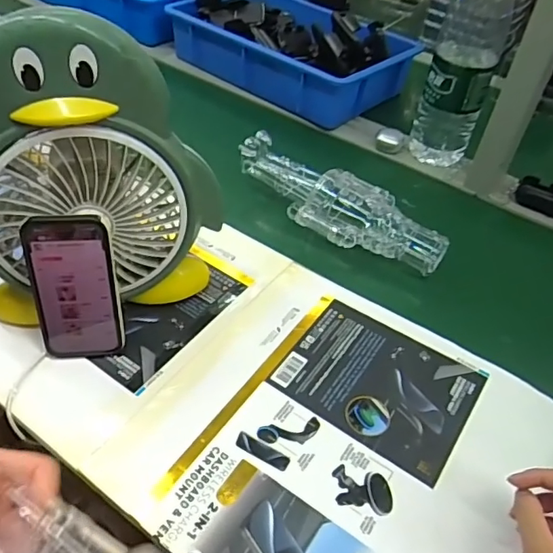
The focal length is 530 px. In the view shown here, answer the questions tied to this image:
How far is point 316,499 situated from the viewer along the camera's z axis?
0.459 meters

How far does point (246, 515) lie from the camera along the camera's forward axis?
0.443 m

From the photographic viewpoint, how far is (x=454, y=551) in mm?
442

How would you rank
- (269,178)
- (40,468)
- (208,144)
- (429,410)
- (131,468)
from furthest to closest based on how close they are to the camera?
(208,144), (269,178), (429,410), (131,468), (40,468)

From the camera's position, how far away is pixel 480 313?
3.247ft

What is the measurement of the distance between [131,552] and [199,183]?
0.346 m

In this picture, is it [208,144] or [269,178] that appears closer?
[269,178]

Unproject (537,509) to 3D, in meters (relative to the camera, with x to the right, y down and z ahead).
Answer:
(0.190, 0.169, 0.388)

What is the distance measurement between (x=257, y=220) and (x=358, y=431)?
14.01 inches

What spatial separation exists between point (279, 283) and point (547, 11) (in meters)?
0.440

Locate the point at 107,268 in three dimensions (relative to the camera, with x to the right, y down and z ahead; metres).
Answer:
(-0.158, -0.008, 0.493)

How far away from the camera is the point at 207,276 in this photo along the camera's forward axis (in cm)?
61.4

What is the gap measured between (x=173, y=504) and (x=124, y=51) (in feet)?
1.238

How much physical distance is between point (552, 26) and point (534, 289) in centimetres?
42.1

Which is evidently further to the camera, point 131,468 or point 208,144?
point 208,144

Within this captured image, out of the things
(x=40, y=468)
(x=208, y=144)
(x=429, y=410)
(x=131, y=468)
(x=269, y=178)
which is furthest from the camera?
(x=208, y=144)

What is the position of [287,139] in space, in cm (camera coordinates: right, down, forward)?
(1.6, -20.8, 80.3)

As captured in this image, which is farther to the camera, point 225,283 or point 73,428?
point 225,283

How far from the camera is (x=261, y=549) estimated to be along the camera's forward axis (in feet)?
1.400

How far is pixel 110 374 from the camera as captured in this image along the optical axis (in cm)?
52.6

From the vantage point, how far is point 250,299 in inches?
24.11

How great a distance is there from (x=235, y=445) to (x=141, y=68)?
340 millimetres

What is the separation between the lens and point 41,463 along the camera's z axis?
339 mm
